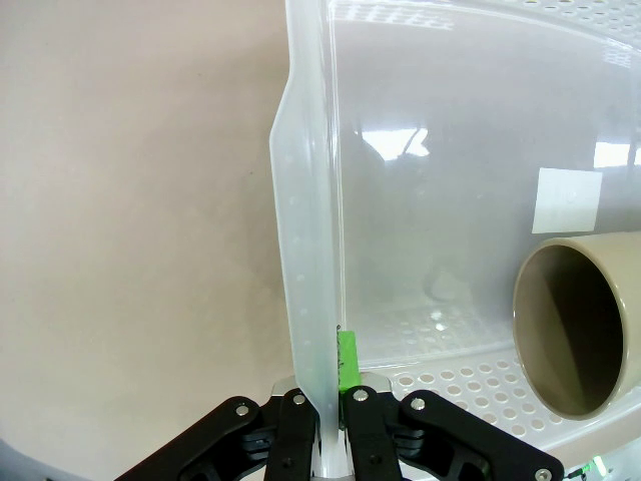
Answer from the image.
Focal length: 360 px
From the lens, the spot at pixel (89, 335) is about 206 mm away.
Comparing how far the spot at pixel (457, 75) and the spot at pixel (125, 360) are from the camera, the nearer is the spot at pixel (457, 75).
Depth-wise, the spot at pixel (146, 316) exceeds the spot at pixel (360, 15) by 63 mm.
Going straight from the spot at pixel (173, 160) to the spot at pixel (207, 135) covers 22 mm.
